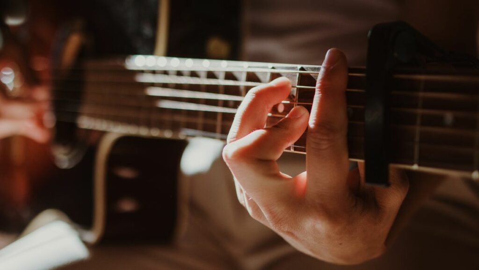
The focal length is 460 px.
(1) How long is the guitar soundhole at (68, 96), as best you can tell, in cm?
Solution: 9.8 cm.
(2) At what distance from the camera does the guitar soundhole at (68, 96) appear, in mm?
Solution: 303 mm.
